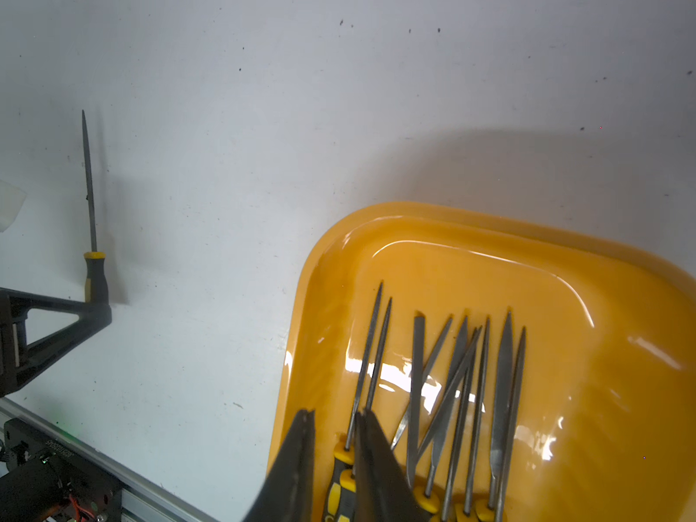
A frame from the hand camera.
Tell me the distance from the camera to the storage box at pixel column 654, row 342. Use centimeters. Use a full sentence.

Relative to the camera, the storage box at pixel column 654, row 342 sits at a depth of 14.6 cm.

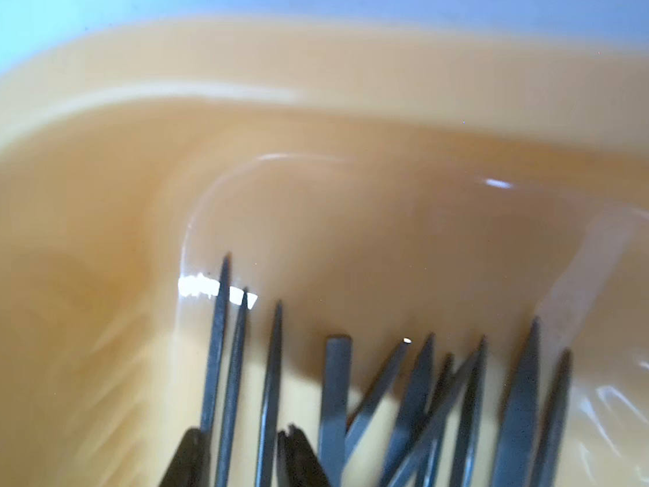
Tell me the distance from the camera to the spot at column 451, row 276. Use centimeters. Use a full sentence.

Relative to the camera, the spot at column 451, row 276 sits at a depth of 10.1 cm.

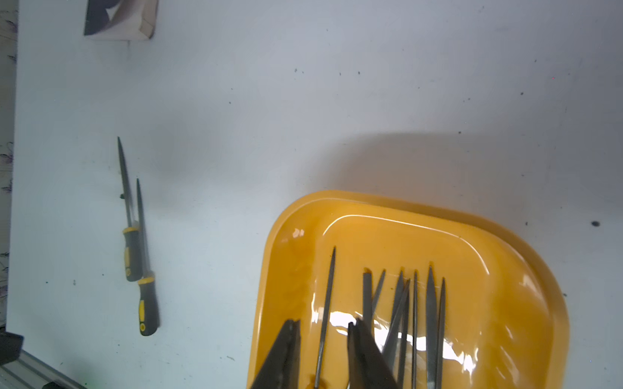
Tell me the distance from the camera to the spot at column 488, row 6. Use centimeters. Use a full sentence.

Relative to the camera, the spot at column 488, row 6 sits at a depth of 17.9 cm.

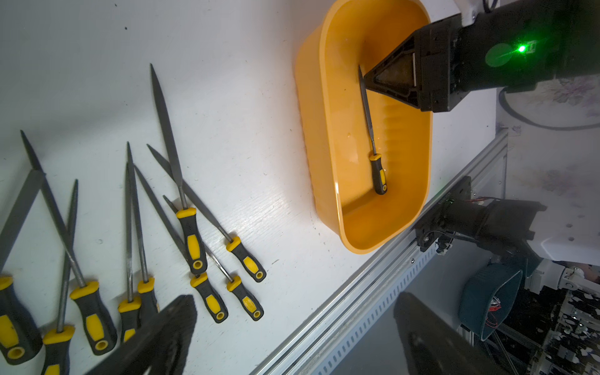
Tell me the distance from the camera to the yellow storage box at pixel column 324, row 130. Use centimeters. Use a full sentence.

Relative to the camera, the yellow storage box at pixel column 324, row 130 sits at a depth of 19.5 cm.

